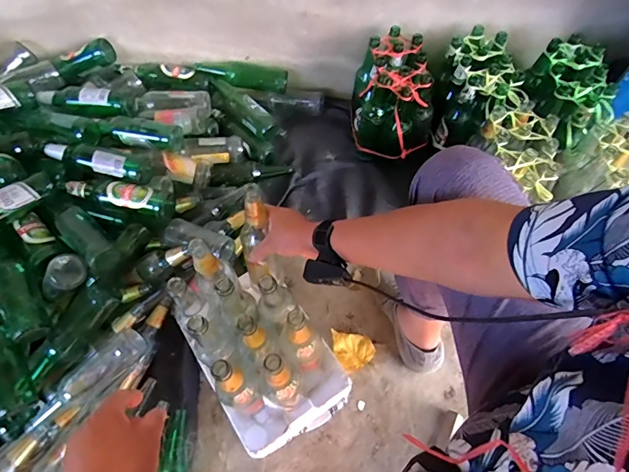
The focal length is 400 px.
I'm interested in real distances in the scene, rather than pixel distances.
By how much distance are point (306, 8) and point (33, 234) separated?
0.868 m

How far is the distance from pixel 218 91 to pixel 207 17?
0.207 m

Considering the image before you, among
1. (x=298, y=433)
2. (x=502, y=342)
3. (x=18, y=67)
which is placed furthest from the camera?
(x=18, y=67)

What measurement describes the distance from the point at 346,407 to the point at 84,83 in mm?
1145

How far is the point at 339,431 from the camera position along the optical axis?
884mm

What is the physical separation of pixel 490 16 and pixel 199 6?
0.869 m

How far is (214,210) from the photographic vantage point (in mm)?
1077

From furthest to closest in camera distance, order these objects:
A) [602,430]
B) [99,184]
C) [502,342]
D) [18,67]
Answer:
[18,67] > [99,184] > [502,342] > [602,430]

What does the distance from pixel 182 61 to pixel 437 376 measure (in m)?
1.134

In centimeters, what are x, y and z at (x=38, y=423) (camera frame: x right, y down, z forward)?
(-54.9, 37.3, 80.3)

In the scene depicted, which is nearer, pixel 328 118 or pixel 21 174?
pixel 21 174

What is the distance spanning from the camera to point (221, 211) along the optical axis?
3.586 ft

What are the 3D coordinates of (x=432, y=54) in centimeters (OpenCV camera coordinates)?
(33.9, -52.1, 115.7)

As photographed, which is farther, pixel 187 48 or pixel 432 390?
pixel 187 48

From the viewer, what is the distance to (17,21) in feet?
3.712

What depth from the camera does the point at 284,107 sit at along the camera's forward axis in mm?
1329

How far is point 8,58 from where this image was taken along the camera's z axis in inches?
46.32

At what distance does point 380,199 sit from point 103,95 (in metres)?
0.790

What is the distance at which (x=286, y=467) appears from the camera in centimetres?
85.5

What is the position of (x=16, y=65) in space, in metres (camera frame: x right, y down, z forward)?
(-0.863, -0.496, 1.169)

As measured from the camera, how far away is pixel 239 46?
1.197 metres

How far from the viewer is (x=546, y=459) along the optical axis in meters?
0.269

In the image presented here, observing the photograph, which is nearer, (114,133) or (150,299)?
(150,299)
